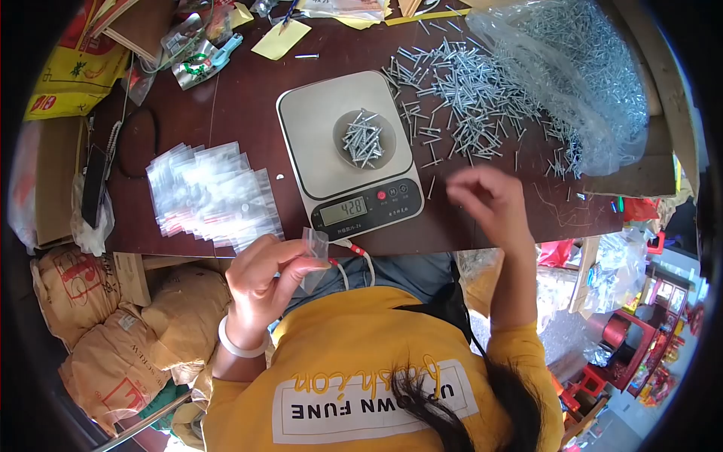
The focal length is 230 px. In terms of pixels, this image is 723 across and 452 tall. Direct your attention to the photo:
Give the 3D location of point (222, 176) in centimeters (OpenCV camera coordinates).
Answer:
(-19.4, -6.8, 27.7)

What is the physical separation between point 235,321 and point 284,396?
0.316ft

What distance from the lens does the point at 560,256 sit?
680 millimetres

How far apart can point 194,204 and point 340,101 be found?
251 mm

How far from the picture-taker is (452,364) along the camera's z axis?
200 millimetres

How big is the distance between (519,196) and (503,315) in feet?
0.648

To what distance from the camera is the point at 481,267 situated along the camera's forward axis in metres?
0.652

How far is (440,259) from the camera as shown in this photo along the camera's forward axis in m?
0.382

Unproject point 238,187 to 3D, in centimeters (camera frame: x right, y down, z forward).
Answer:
(-17.0, -5.2, 28.4)

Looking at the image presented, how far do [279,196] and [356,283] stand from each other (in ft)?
0.560

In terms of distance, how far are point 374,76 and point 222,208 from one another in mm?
270

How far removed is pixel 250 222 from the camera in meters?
0.293

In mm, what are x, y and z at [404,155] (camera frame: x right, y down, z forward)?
(52, -84, 271)

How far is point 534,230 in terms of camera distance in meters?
0.364

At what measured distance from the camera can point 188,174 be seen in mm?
266

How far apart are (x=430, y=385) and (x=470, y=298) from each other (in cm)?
48.0

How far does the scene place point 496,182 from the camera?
212 millimetres

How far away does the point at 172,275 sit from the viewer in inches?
22.18

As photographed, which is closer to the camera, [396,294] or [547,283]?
[396,294]
